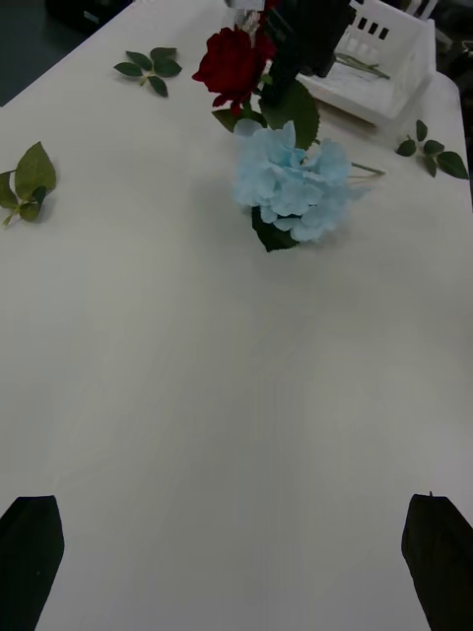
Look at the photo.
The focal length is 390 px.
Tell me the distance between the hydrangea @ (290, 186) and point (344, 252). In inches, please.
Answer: Approximately 5.6 in.
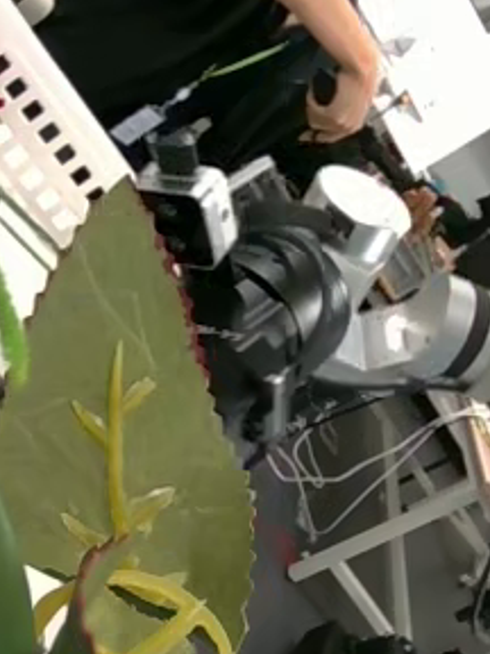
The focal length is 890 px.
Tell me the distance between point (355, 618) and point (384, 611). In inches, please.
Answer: Approximately 8.2 in.
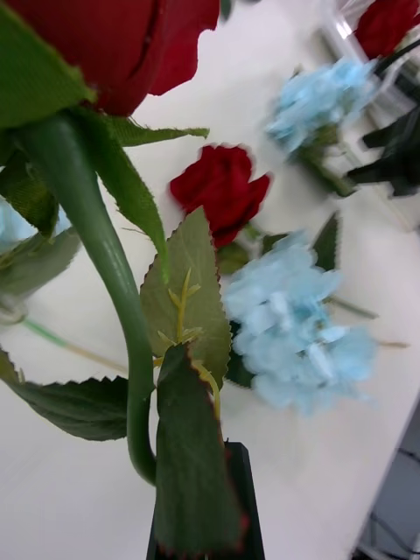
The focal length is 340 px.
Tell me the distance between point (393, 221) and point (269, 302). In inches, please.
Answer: Approximately 13.4 in.
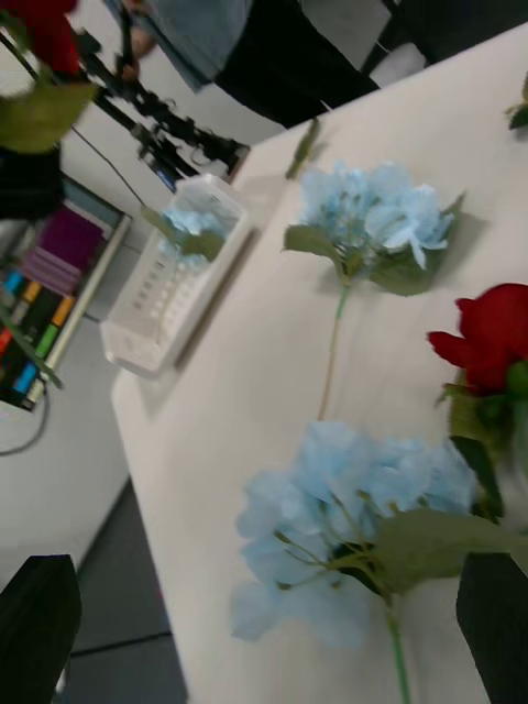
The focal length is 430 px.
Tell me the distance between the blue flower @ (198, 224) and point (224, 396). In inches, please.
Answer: Approximately 15.1 in.
